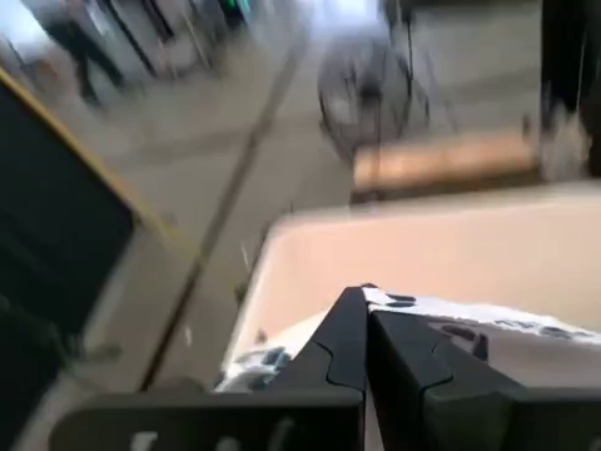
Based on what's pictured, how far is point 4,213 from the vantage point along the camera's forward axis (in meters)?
1.796

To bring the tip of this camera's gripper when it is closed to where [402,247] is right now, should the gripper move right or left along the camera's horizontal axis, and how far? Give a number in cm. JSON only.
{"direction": "right", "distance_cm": 7.7}

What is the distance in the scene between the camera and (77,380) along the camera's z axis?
188.7cm

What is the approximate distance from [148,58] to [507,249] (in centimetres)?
424.7

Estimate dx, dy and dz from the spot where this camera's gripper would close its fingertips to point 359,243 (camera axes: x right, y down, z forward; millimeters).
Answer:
(40, -3, 268)

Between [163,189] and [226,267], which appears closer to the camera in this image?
[226,267]

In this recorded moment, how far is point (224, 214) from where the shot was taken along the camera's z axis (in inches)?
92.39

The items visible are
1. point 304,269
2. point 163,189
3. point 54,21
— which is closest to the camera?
point 304,269

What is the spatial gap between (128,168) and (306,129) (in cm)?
147.7

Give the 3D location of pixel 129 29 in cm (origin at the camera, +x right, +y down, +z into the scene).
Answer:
(-153.2, -176.4, 372.2)

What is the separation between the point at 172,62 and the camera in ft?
13.072

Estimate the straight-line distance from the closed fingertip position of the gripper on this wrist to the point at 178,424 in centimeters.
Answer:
7.8

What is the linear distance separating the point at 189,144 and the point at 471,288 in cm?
296.2

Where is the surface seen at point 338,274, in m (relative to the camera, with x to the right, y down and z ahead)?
(0.039, 0.049, 0.403)

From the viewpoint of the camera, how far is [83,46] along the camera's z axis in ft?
12.233

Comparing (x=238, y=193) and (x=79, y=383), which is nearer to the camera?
(x=79, y=383)

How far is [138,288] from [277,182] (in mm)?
949

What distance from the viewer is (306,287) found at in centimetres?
39.1

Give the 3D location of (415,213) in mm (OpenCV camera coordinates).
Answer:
(104, -11, 362)

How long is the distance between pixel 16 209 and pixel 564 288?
2.116 m

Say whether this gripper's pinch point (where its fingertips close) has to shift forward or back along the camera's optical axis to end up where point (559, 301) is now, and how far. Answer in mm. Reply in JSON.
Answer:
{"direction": "forward", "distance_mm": 236}

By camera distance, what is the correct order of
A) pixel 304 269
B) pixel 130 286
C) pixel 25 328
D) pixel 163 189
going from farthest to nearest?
pixel 163 189 > pixel 130 286 > pixel 25 328 > pixel 304 269

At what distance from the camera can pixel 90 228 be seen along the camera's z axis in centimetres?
213.8

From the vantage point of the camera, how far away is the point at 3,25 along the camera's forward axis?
3.374 m

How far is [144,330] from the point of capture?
76.83 inches

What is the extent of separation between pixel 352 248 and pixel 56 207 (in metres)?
2.034
